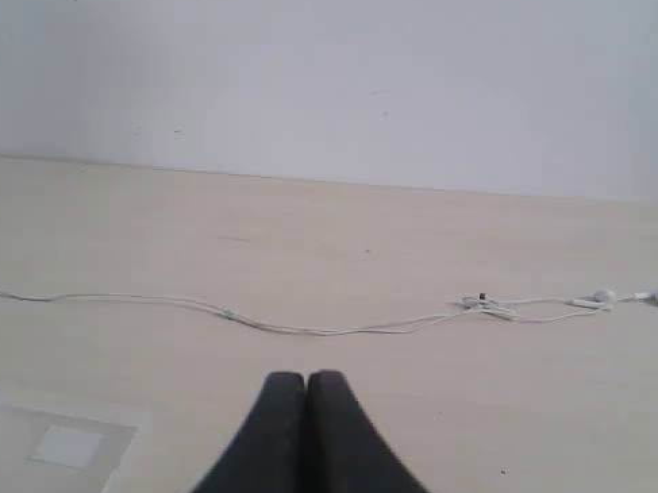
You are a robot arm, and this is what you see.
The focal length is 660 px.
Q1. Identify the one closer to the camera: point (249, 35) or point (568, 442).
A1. Point (568, 442) is closest.

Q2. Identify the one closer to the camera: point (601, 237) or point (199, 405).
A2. Point (199, 405) is closest.

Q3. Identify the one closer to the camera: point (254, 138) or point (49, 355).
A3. Point (49, 355) is closest.

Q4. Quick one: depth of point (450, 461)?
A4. Close to 38 centimetres.

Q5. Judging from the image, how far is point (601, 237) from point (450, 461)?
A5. My estimate is 35 centimetres.

